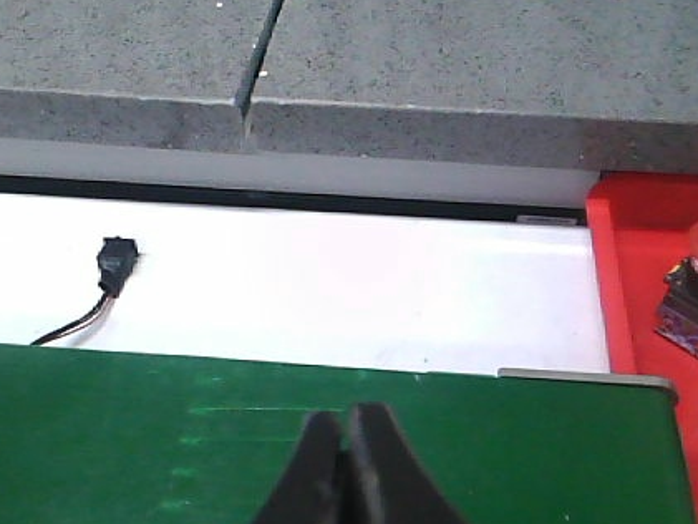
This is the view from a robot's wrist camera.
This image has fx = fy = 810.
What is the depth value of point column 299, row 206?
1. 0.56m
2. 0.25m

1

I wonder if point column 5, row 516 is further away from the camera than point column 184, row 188.
1. Yes
2. No

2

Looking at this photo, what's the depth of point column 499, row 20?
1. 1.96m
2. 1.03m
3. 0.54m
4. 0.28m

3

What distance separates point column 325, row 5 from the camera?
1. 0.06m
2. 0.27m
3. 0.56m
4. 0.13m

3

